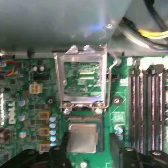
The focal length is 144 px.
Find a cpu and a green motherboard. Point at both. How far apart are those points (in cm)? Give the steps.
Cpu: at (83, 138), depth: about 15.7 cm
Green motherboard: at (26, 85), depth: about 16.5 cm
Difference in the image plane: about 8.8 cm
Depth difference = 16.5 - 15.7 = 0.8 cm
Distance = sqrt(difference in the image plane^2 + depth difference^2) = sqrt(8.8^2 + 0.8^2) = 8.8 cm
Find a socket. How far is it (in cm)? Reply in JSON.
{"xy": [101, 139], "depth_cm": 16.1}
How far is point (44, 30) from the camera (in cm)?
9.7
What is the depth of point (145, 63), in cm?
14.0
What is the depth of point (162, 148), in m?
0.154
